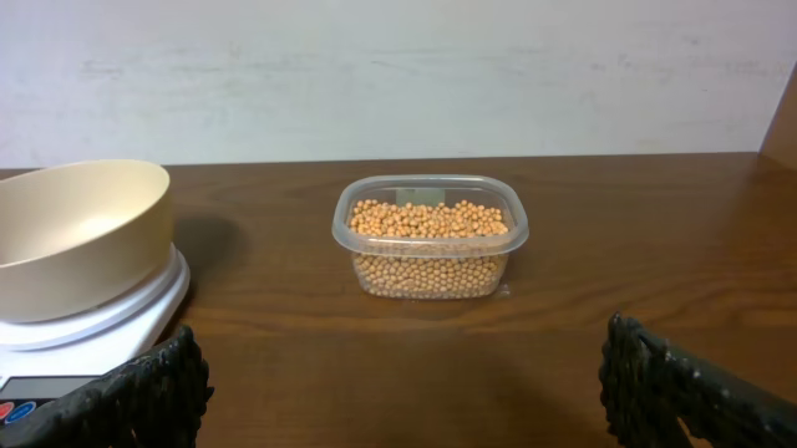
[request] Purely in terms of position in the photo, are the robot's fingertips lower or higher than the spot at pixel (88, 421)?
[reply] Higher
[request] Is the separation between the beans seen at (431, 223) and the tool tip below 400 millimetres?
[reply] Yes
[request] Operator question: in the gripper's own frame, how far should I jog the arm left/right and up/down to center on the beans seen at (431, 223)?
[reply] 32 millimetres to the right, then 83 millimetres down
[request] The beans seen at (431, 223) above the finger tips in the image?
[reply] Yes
